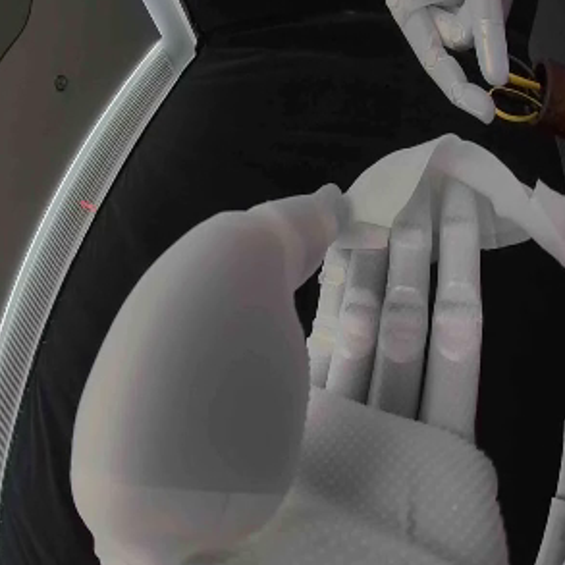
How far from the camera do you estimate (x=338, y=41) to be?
1.001 metres

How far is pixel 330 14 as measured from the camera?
0.987 metres

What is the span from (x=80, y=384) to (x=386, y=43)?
1688 mm

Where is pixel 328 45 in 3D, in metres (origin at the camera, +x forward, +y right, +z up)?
(1.012, 0.227, 0.881)

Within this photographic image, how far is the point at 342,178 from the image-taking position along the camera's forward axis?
0.758 meters

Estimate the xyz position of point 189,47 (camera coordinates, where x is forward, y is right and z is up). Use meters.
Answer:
(1.381, -0.603, 1.245)

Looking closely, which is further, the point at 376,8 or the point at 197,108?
the point at 197,108

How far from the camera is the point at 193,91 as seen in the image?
1245mm

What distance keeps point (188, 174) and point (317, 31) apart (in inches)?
33.68

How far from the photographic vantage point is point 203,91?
1.206 meters

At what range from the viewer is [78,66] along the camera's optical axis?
0.826 meters

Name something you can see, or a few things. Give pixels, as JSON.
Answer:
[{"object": "scissors", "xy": [513, 91]}]

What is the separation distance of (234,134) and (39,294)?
1120mm

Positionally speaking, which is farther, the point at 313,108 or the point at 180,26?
the point at 180,26

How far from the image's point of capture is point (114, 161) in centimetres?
116.2

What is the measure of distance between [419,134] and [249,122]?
64.9 centimetres

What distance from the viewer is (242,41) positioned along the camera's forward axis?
125.0 cm
